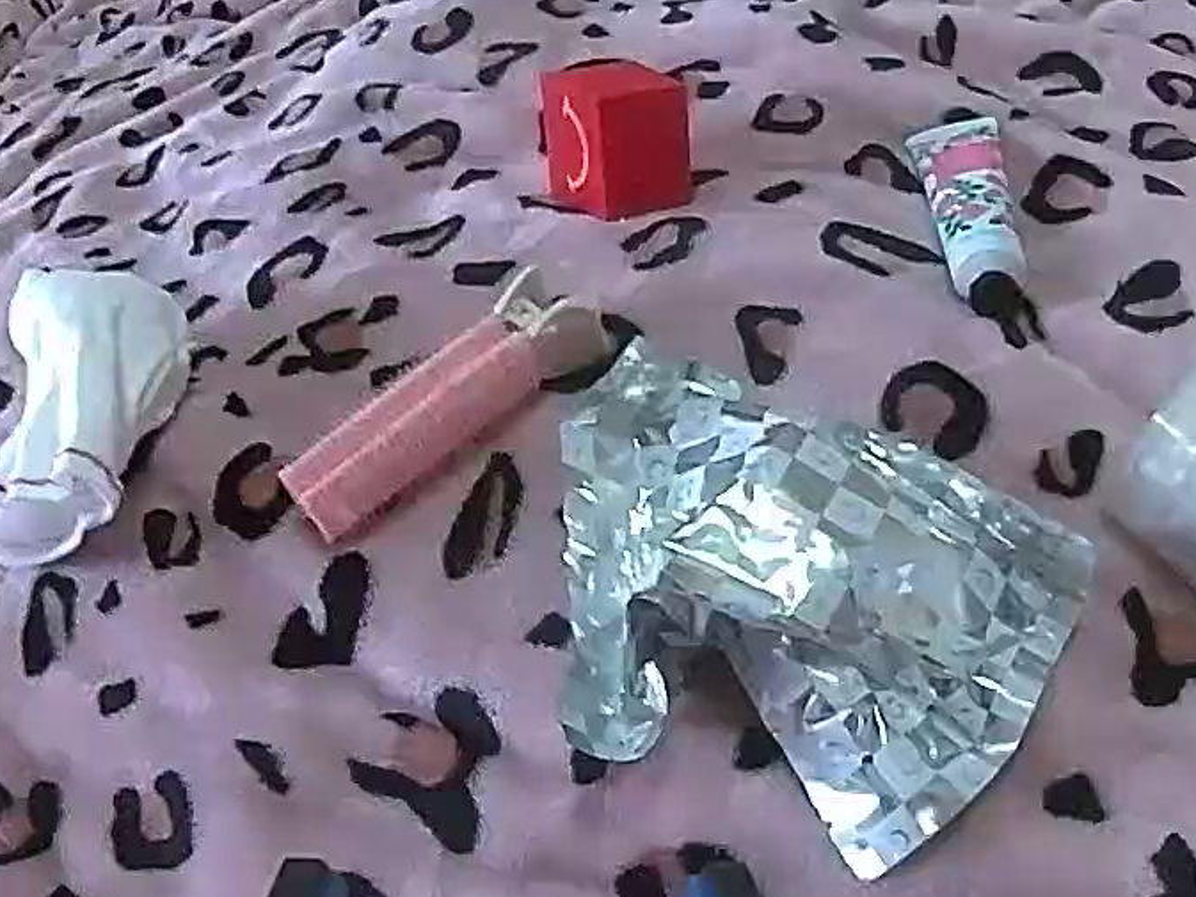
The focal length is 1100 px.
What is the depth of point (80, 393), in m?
0.33
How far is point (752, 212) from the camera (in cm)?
36.3
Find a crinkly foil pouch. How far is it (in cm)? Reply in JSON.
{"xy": [800, 581], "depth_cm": 23.7}
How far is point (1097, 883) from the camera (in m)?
0.21
